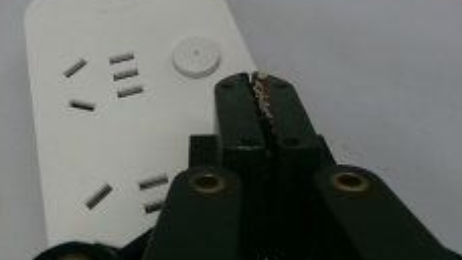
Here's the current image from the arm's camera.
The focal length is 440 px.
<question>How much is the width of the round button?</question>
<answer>I'd put it at 1.4 centimetres.</answer>
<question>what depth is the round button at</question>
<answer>The depth is 13.2 centimetres.</answer>
